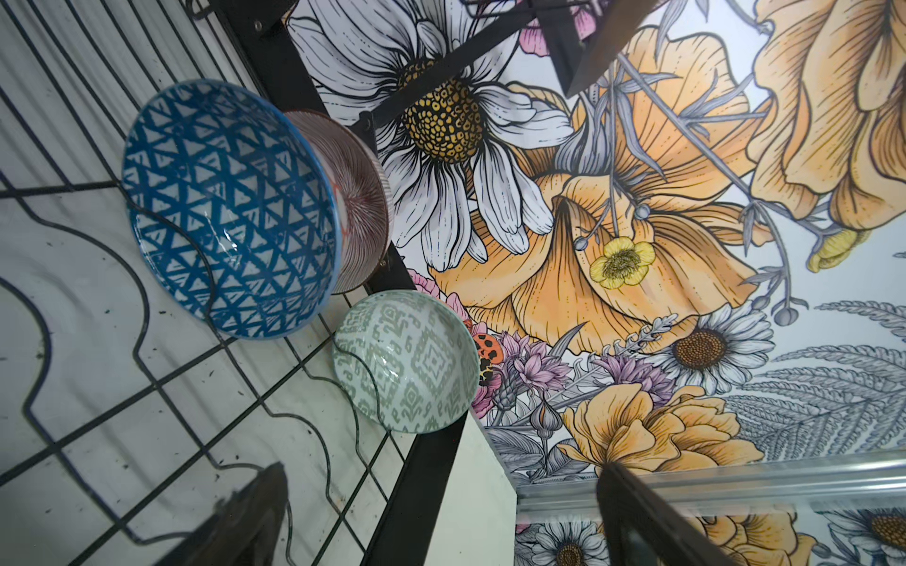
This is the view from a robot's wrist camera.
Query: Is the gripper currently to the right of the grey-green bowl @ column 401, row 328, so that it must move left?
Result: yes
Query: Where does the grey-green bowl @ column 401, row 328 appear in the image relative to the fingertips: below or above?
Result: above
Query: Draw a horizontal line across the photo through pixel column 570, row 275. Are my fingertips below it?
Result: yes
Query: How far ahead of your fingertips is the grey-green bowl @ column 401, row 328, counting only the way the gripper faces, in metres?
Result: 0.187 metres
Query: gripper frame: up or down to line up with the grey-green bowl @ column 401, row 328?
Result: down
